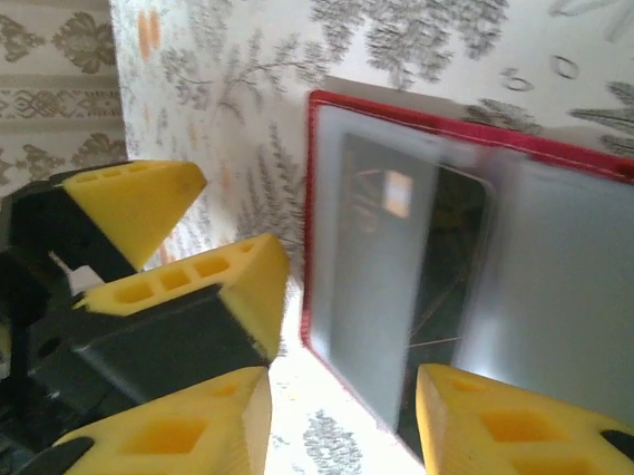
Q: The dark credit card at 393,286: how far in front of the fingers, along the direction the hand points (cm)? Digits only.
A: 3.8
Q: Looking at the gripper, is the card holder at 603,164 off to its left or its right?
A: right
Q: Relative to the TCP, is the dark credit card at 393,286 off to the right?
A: Yes.
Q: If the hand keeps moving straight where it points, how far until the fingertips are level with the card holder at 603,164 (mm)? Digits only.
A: 6
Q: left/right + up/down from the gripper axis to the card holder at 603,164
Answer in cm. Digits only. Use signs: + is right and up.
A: 4.7, 4.7
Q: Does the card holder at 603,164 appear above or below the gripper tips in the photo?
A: Above.
